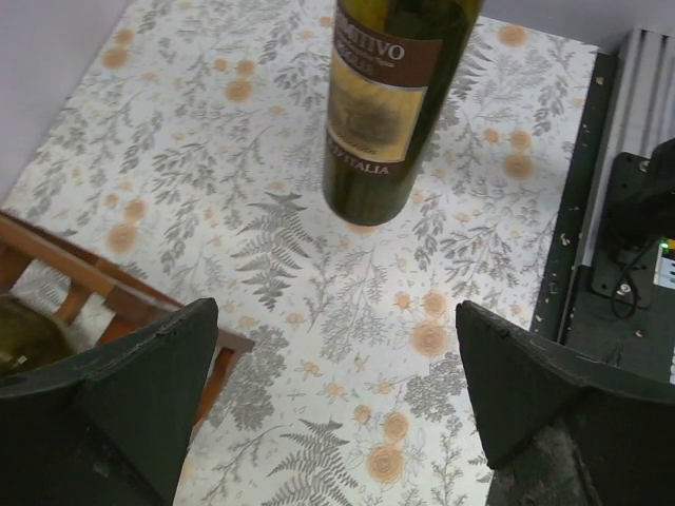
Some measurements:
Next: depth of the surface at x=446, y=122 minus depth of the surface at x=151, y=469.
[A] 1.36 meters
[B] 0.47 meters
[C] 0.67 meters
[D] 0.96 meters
B
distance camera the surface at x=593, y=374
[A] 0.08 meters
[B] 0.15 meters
A
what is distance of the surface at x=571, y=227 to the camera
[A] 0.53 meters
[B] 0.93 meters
A
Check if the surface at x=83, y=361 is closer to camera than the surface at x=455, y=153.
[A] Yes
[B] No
A
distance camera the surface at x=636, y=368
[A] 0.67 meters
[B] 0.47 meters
B
